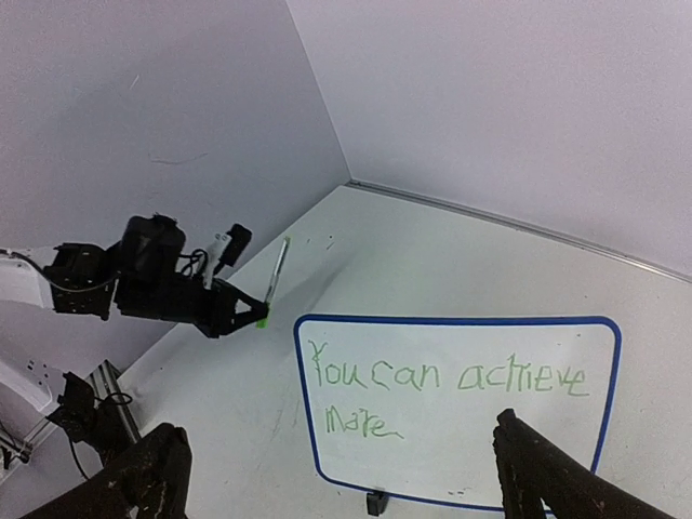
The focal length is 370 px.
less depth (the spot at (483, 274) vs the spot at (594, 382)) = the spot at (594, 382)
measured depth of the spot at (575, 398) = 25.1 cm
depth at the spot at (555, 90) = 44.4 cm
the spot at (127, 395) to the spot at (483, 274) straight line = 68.3 cm
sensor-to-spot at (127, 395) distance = 60.2 cm
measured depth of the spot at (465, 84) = 55.3 cm
